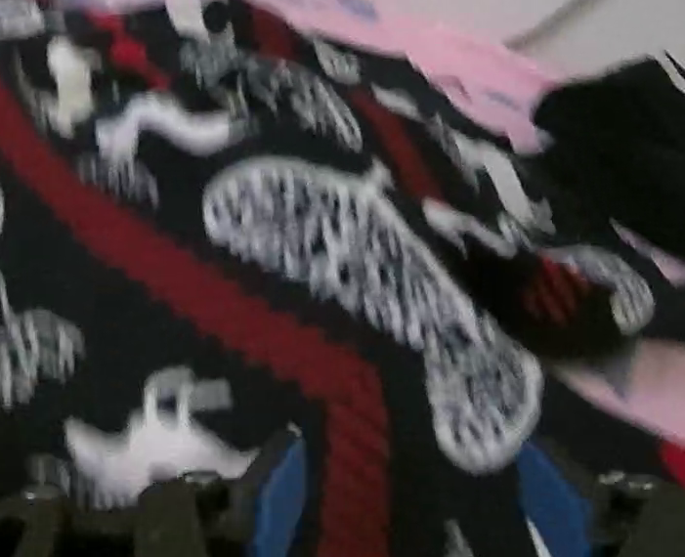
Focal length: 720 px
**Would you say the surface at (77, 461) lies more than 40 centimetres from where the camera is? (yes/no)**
No

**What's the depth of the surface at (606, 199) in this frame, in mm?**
The surface at (606, 199) sits about 429 millimetres away.

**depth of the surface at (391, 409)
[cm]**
I'd say 24 centimetres.

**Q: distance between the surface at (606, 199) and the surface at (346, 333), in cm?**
Somewhere around 25 centimetres.

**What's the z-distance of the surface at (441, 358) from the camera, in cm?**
That's 26 centimetres.

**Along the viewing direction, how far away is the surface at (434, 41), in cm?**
It's 67 centimetres away.

